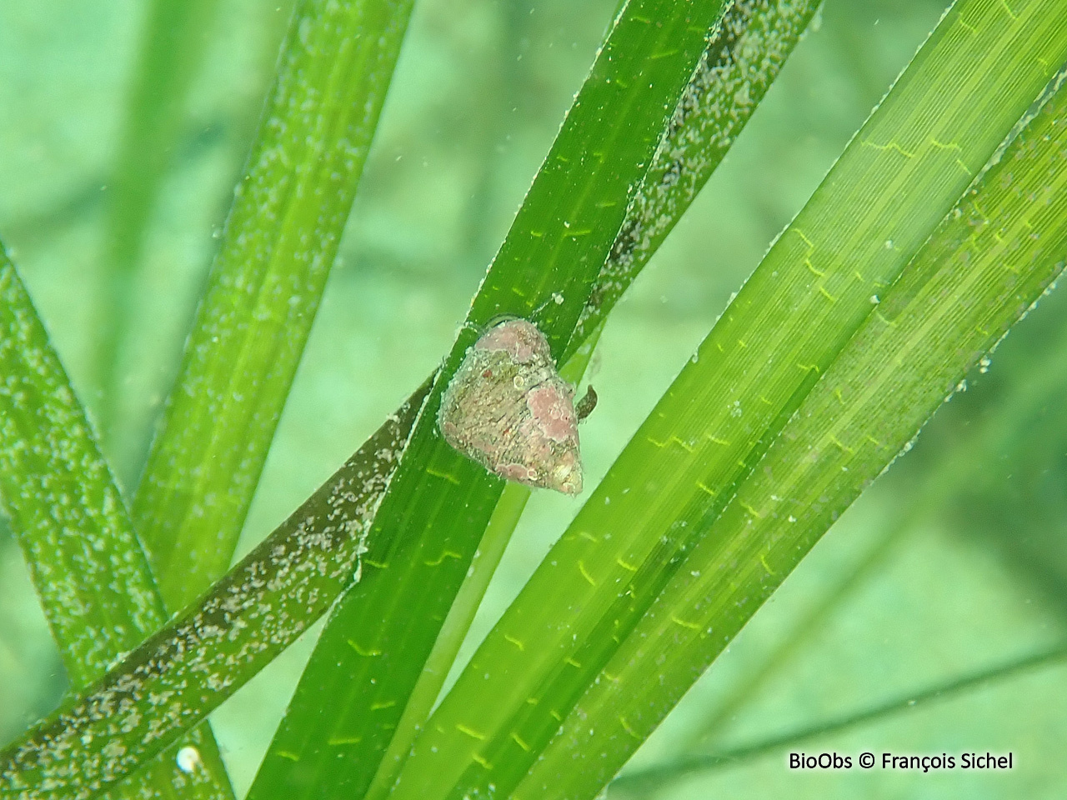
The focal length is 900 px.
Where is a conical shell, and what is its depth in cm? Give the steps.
Pixel: (514, 411)
Opposite edges: (480, 338), (551, 487)
Size in pixels = √((551 − 480)² + (487 − 338)²) = 165 px
True size ≈ 1.0 cm
Depth = focal length × true size ÷ size in pixels = 900 × 1.0 ÷ 165 = 5.5 cm
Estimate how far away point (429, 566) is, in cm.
5.4
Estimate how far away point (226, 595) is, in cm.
5.5
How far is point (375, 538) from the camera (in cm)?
5.4
